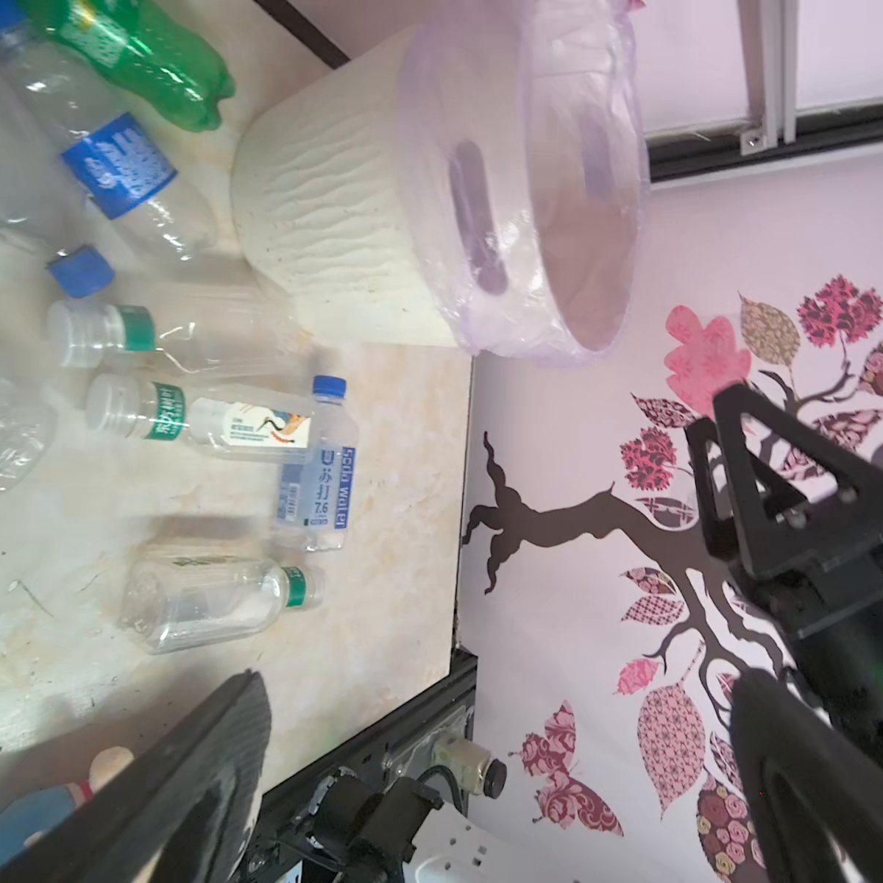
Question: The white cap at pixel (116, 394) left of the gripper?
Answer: yep

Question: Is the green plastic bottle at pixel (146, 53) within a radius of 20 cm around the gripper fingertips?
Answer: nope

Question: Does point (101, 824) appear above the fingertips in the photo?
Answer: nope

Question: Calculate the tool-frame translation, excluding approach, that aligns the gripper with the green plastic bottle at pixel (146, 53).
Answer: left: 22.7 cm / up: 14.5 cm

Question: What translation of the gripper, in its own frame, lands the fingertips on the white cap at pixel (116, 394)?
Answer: left: 25.0 cm / down: 4.6 cm / forward: 24.5 cm

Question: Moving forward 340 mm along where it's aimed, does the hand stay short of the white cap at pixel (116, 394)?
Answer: nope

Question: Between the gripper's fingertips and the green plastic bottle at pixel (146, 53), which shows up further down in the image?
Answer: the gripper's fingertips

